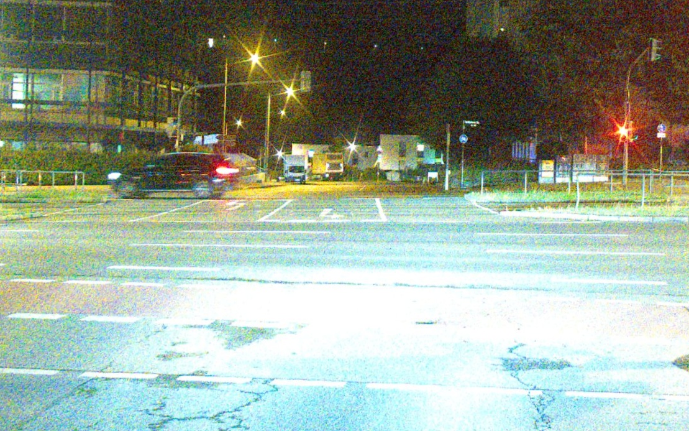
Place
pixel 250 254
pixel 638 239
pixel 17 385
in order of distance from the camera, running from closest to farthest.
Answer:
pixel 17 385 < pixel 250 254 < pixel 638 239

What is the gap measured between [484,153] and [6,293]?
5063 cm

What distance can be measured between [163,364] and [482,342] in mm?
2736

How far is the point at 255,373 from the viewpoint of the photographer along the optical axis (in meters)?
7.27

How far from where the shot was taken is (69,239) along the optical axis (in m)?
19.6

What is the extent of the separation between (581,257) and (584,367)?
8487 mm

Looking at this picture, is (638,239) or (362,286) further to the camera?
(638,239)

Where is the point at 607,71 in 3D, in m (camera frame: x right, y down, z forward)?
(13.75, -7.17, 51.20)

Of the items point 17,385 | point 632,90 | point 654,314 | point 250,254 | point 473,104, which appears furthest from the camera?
point 473,104

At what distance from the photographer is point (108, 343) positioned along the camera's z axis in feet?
27.8

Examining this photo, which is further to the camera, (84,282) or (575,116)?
(575,116)

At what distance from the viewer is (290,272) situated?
1363cm

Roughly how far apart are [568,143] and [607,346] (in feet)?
181

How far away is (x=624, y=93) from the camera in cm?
5004

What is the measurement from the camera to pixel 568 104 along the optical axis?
5376 centimetres

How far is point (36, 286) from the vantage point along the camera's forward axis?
39.7 feet

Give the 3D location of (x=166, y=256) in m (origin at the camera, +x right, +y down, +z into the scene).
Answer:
(-2.69, 0.58, 15.73)

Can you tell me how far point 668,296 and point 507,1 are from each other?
67979mm

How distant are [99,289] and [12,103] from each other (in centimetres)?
5134

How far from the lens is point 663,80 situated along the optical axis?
5272 centimetres

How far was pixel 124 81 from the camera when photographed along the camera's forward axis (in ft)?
200

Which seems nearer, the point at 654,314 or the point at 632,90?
the point at 654,314

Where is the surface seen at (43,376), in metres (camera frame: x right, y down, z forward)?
(-2.05, 1.05, 7.19)
